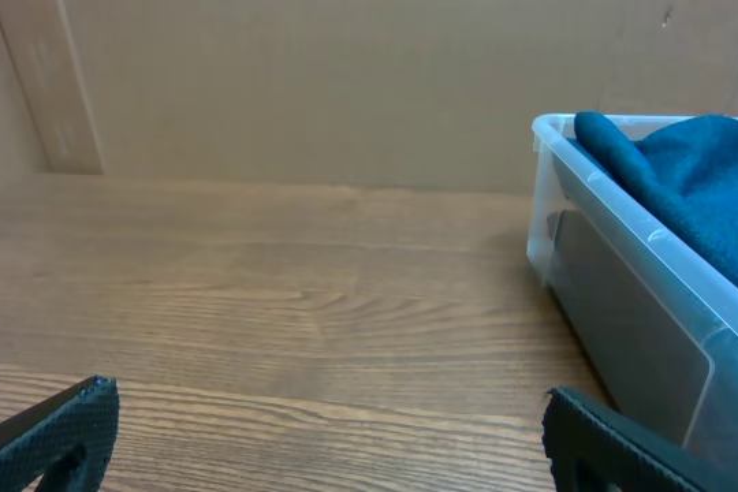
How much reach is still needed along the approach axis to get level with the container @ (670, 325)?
0.109 meters
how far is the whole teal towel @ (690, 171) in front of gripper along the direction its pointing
0.239 meters
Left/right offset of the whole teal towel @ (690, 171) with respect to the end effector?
0.261 meters right
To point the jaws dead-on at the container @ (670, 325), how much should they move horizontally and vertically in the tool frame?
0.171 meters right, then 0.060 meters down
